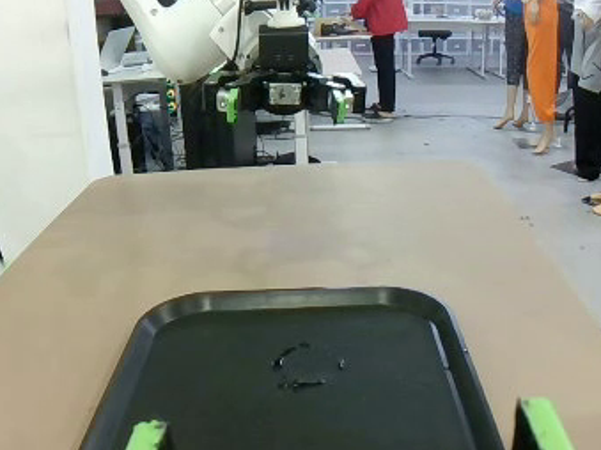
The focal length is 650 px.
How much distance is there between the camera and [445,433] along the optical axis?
37.9 centimetres

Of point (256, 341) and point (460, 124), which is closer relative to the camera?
point (256, 341)

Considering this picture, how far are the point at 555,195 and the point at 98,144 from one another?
248.1 cm

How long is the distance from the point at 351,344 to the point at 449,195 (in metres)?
0.361

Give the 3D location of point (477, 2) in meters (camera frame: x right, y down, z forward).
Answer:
(1.638, -2.041, 5.571)

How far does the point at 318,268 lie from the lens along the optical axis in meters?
0.623

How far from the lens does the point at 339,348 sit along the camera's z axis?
0.480 meters

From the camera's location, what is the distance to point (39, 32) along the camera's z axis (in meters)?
1.727

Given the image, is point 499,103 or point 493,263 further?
point 499,103

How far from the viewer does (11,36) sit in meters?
1.721

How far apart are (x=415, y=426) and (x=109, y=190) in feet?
2.125

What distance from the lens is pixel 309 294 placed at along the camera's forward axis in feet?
1.786

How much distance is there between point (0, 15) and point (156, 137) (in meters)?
1.892

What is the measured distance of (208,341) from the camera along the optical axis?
0.503 meters

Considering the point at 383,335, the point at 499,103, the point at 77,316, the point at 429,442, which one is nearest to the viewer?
the point at 429,442

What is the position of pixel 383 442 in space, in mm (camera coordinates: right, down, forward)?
(51, 133, 379)

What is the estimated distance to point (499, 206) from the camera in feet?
2.486

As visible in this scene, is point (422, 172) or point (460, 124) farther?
point (460, 124)

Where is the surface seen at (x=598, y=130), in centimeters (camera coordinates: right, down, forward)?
(170.5, -53.9, 341.4)

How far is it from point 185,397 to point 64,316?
0.188 meters

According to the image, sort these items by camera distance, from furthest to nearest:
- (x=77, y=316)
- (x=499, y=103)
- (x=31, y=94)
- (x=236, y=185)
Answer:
(x=499, y=103) > (x=31, y=94) > (x=236, y=185) > (x=77, y=316)

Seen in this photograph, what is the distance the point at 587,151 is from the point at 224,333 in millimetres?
3481

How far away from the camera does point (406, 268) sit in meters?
0.610
